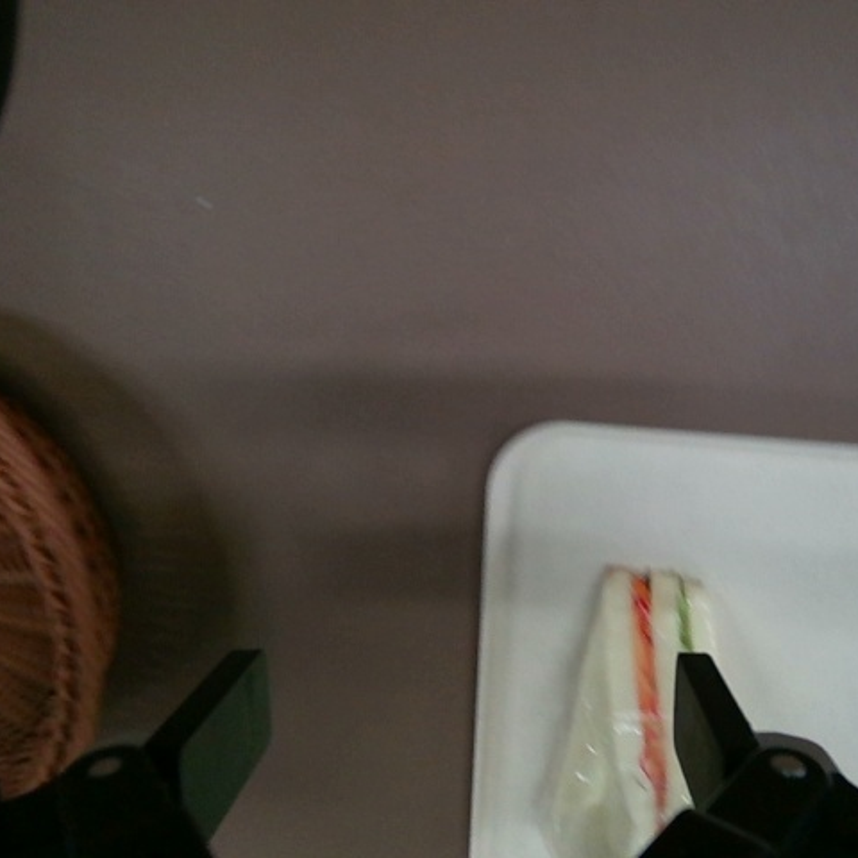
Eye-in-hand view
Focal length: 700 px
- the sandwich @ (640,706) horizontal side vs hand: Right.
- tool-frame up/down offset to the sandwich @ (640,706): 9.0 cm down.
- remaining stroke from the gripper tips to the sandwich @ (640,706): 13.1 cm.
